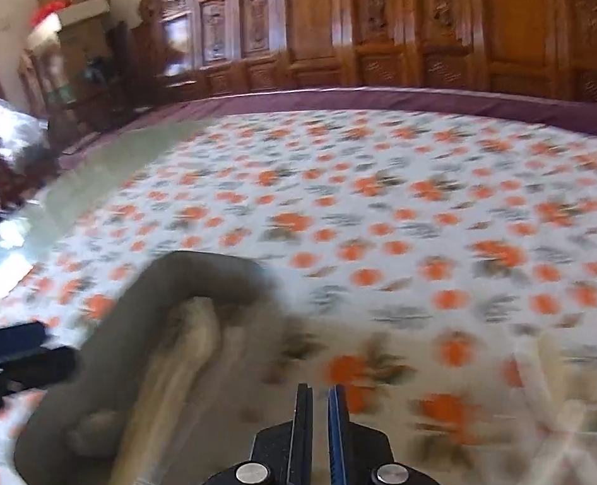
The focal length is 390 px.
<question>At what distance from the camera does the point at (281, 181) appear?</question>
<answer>489 millimetres</answer>
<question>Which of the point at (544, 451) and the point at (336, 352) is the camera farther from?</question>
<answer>the point at (336, 352)</answer>
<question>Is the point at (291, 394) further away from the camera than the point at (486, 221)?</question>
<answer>no</answer>
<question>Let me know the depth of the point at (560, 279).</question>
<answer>265 millimetres</answer>
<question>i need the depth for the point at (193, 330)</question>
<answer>292 millimetres</answer>
